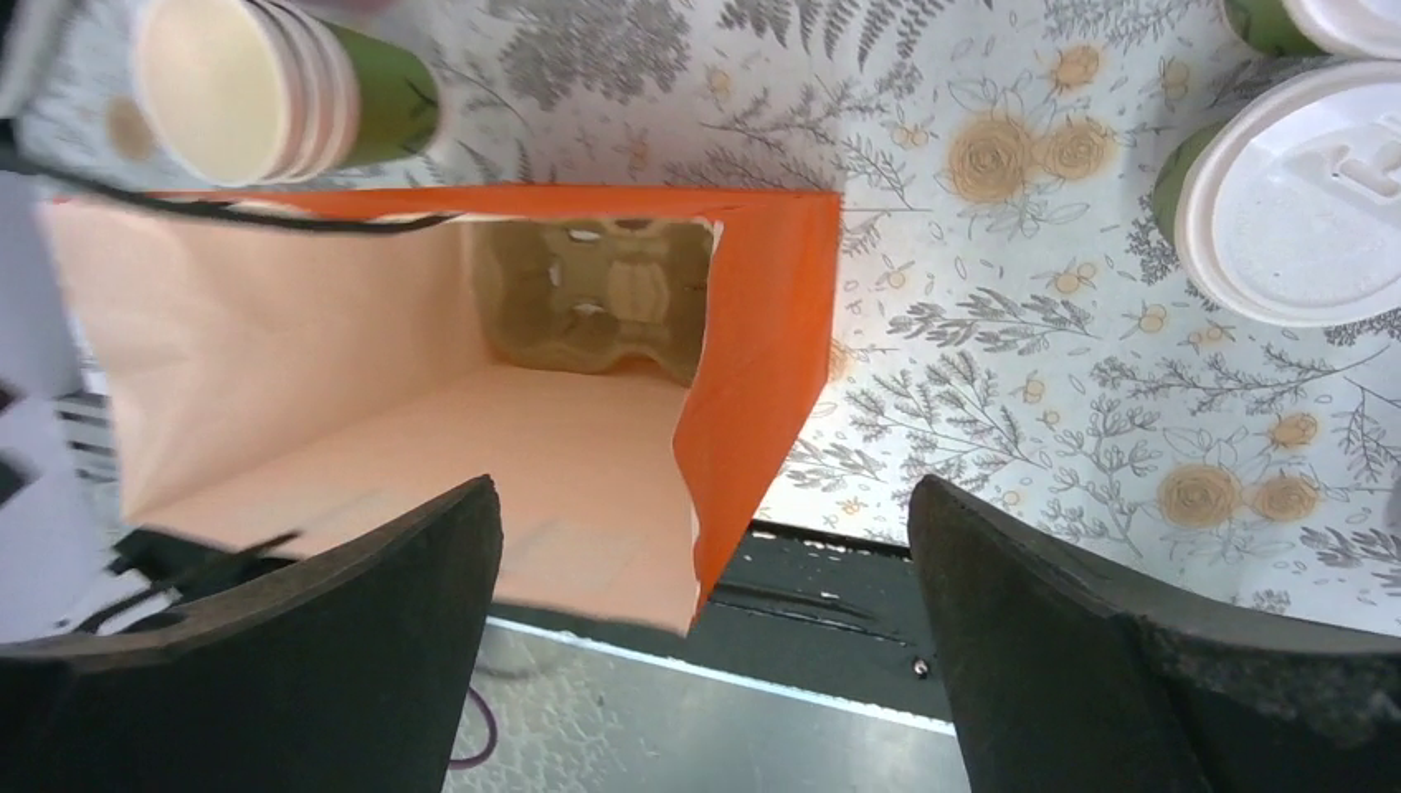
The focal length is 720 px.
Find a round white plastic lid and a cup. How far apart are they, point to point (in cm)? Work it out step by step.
Round white plastic lid: pixel (1291, 190), depth ≈ 24.5 cm
Cup: pixel (1325, 33), depth ≈ 23.8 cm
Gap in the image plane ≈ 5.1 cm
Depth gap = 24.5 - 23.8 = 0.7 cm
Straight-line distance = √(gap in the image plane² + depth gap²) = √(5.1² + 0.7²) = 5.1 cm
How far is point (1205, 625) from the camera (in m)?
0.07
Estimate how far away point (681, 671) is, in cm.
53.8
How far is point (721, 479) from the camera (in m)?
0.21
